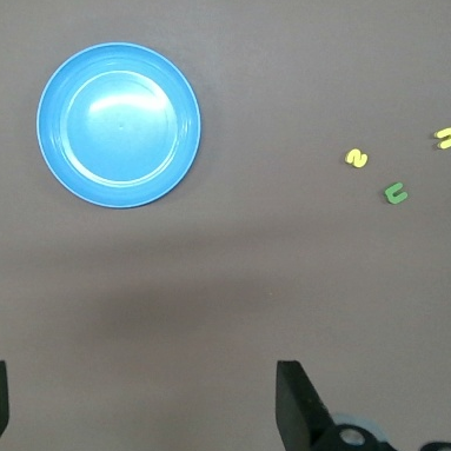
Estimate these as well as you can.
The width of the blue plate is 19.5 centimeters.
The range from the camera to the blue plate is 56.6 centimeters.
